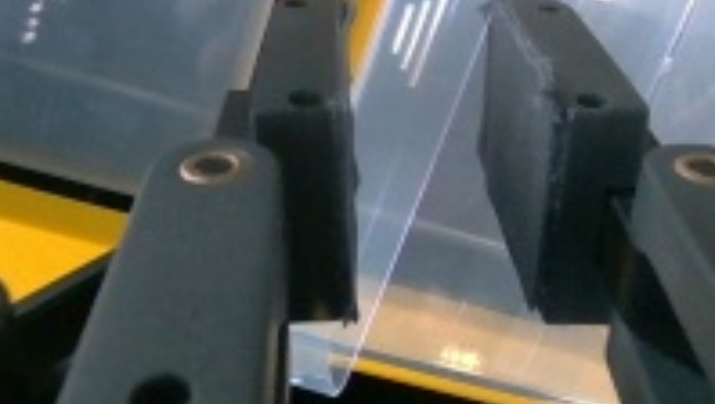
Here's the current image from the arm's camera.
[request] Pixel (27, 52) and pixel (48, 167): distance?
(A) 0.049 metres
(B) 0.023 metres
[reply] (B)
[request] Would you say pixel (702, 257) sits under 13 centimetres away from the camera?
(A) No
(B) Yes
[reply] (B)
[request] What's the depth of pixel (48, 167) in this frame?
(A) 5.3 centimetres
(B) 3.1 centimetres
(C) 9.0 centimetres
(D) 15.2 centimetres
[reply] (D)
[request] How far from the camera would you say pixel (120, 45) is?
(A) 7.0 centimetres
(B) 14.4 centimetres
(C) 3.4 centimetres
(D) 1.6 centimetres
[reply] (B)
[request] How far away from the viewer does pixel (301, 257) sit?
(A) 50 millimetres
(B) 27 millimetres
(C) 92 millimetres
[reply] (C)
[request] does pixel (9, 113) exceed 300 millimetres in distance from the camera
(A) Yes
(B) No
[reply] (B)
